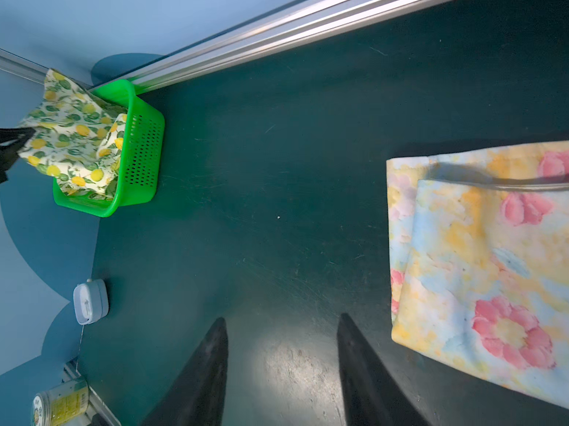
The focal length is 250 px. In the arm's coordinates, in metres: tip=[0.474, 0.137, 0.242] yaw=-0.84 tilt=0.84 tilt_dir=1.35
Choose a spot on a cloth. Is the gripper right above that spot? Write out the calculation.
Cloth: at (508, 252)
Where the gripper would land: (384, 280)
Error right in the image ~ 0.106 m
Error up in the image ~ 0.031 m
Image right, in the arm's axes = (cos(yaw), sin(yaw)) = (cos(-0.84), sin(-0.84)) = (0.667, -0.745)
Image up, in the arm's axes = (-sin(yaw), cos(yaw)) = (0.745, 0.667)
Move = error right * image right + error up * image up = 0.106 * (0.667, -0.745) + 0.031 * (0.745, 0.667) = (0.094, -0.058) m
Target = tip + move = (0.474, 0.137) + (0.094, -0.058) = (0.568, 0.079) m
Distance to move = sqrt(0.094**2 + (-0.058)**2) = 0.110 m
Lined up (within 0.02 m)? 0.110 >= 0.02, so no
